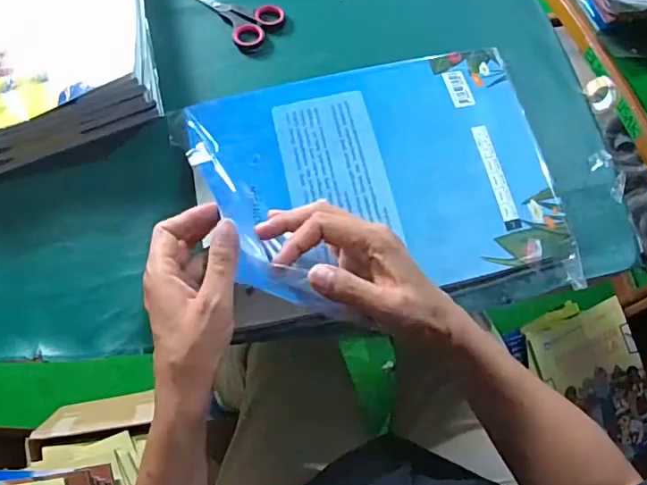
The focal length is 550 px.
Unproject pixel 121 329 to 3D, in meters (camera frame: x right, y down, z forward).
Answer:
(-0.161, 0.072, 0.421)

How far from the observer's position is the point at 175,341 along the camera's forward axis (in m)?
0.32

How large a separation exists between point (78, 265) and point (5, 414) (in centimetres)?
100.6

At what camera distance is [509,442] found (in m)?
0.37

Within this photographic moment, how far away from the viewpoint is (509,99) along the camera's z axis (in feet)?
1.53

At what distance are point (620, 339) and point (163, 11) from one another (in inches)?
36.34

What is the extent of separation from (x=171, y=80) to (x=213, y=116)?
7.3 cm

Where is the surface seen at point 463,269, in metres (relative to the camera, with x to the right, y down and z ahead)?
(0.108, 0.021, 0.412)

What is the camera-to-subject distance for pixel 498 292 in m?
0.42

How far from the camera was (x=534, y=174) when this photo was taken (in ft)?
1.44

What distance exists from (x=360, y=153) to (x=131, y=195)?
7.95 inches

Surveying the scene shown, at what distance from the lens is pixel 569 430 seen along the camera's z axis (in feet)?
1.15

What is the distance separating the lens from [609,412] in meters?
0.87

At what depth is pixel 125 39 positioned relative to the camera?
1.452ft

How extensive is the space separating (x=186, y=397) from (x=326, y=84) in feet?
0.96

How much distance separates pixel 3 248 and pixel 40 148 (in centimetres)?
10.1

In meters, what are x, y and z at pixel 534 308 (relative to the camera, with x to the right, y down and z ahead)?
(0.482, 0.148, 1.169)

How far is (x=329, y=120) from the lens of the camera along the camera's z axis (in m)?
0.46
